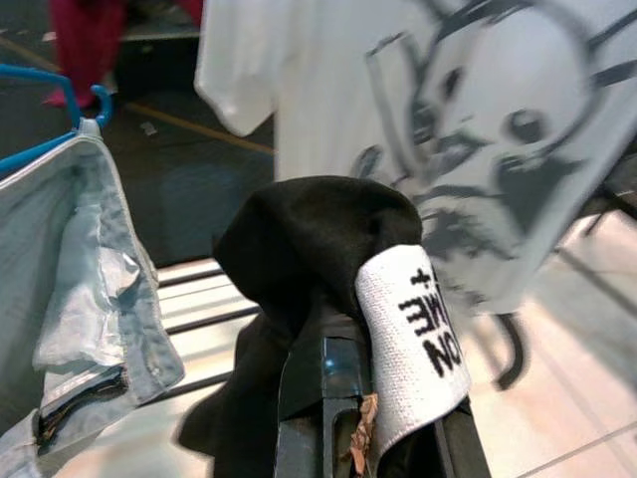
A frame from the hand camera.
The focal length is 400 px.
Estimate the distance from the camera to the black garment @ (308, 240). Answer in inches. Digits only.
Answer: 3.8
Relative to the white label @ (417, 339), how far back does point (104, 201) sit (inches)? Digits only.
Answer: 9.6
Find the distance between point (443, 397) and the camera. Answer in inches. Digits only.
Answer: 2.5
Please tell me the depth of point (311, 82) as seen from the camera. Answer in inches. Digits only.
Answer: 16.5
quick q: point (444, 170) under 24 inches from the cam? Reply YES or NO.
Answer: YES
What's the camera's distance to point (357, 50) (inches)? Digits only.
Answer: 14.8
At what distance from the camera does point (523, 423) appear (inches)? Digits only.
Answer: 31.1
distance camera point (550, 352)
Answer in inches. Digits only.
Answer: 35.2
